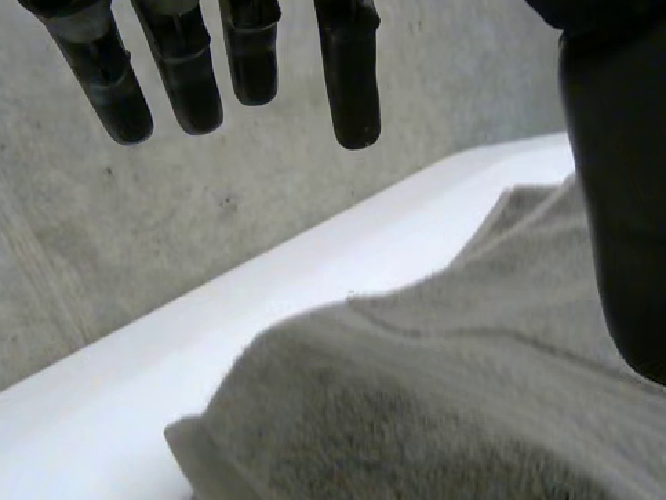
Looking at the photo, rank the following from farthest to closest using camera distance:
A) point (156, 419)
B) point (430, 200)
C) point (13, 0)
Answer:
point (430, 200) → point (13, 0) → point (156, 419)

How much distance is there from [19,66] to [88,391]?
0.308 meters

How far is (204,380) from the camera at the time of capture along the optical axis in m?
0.404

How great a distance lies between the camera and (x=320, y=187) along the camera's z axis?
0.738 m

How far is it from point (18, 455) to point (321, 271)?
29.7 centimetres

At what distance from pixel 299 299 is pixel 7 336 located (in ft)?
0.896

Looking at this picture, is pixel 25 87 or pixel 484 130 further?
pixel 484 130

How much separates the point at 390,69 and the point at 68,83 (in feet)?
1.500

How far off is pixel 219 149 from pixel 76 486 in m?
0.412

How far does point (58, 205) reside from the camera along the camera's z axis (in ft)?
1.761

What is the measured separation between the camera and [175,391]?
401 mm

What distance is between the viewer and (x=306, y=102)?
725 millimetres

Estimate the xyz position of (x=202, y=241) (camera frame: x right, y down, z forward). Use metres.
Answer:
(-0.149, -0.010, 0.629)

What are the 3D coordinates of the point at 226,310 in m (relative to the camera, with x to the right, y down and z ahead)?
(-0.103, 0.059, 0.529)

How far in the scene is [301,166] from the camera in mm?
717

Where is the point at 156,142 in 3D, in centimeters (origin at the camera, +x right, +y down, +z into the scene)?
(-19.0, -11.5, 59.8)

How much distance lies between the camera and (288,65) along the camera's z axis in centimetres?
70.6

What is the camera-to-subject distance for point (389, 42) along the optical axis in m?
0.822

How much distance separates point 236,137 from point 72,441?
39.4 centimetres

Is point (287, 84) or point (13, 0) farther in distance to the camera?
point (287, 84)

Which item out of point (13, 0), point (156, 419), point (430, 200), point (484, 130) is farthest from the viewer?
point (484, 130)

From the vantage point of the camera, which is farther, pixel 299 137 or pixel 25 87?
pixel 299 137

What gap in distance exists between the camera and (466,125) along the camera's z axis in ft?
3.071
